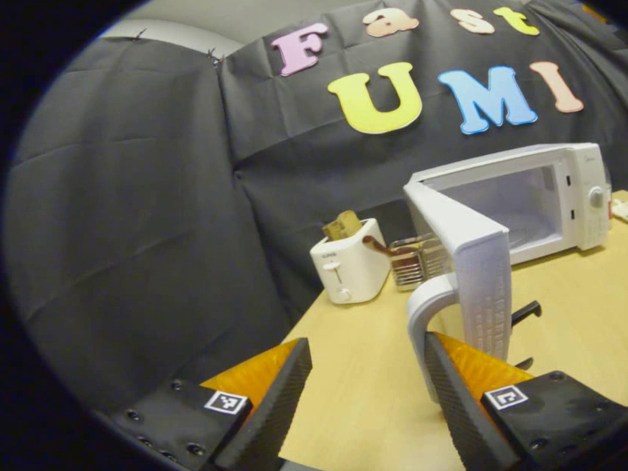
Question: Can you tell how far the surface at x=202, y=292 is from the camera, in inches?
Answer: It's roughly 29.1 in from the lens.

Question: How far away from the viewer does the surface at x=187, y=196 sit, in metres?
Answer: The surface at x=187, y=196 sits about 0.773 m away.

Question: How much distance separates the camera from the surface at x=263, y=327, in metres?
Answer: I'd say 0.868 m.

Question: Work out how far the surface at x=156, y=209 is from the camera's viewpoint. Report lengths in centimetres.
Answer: I'd estimate 67.3 cm.

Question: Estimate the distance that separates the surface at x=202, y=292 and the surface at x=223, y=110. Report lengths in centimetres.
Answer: The distance is about 89.8 cm.

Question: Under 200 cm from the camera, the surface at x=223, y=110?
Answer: Yes

